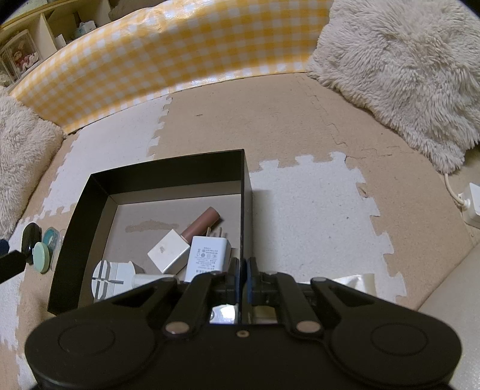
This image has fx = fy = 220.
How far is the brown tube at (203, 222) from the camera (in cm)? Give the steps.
True size: about 4.4 cm
Edges: (185, 240), (216, 211)
Size in pixels = sqrt((216 - 185)^2 + (240 - 211)^2) = 42 px
Depth = focal length * true size / size in pixels = 220 * 4.4 / 42 = 23.0 cm
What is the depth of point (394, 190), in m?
0.23
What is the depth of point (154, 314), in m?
0.06
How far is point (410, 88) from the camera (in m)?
0.21
